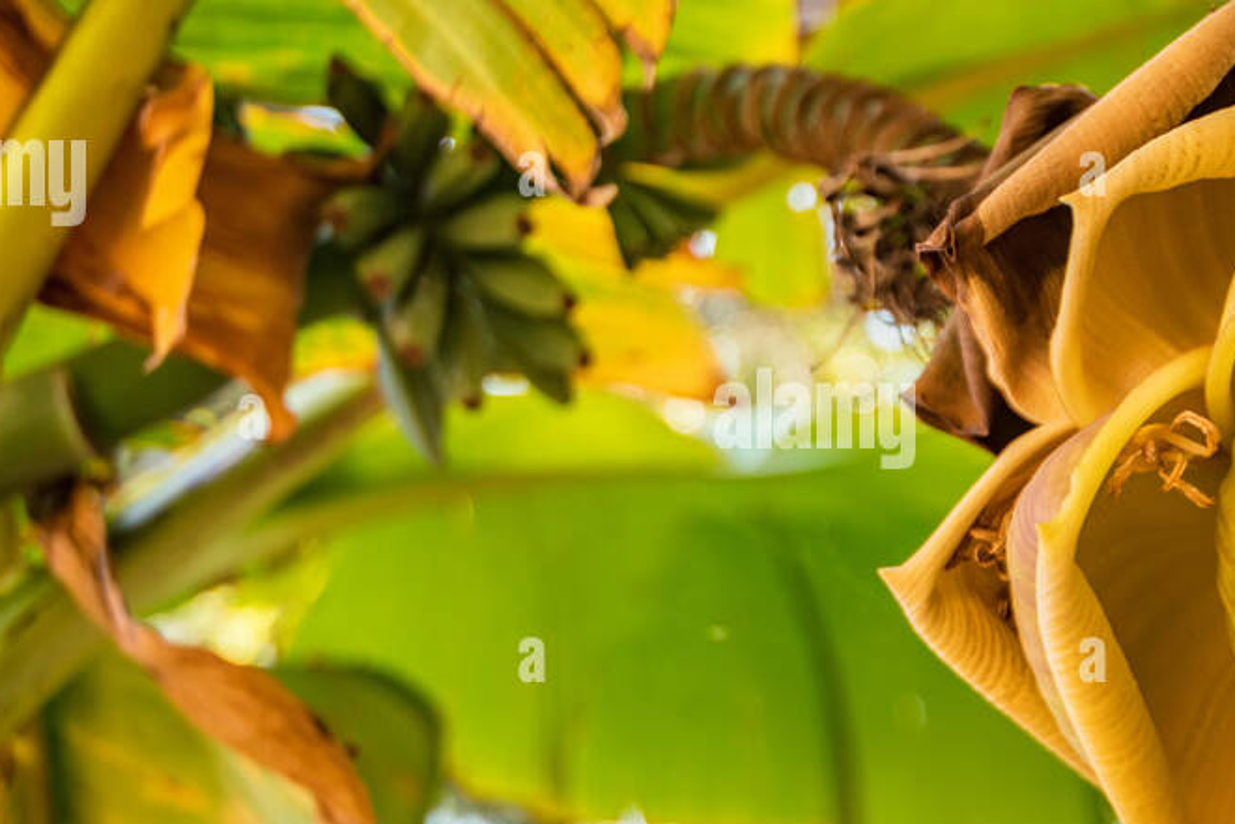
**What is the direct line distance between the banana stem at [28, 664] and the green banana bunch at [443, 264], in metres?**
0.214 metres

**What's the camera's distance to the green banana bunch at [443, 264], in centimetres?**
77.4 centimetres

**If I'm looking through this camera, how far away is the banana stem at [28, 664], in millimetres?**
790 millimetres

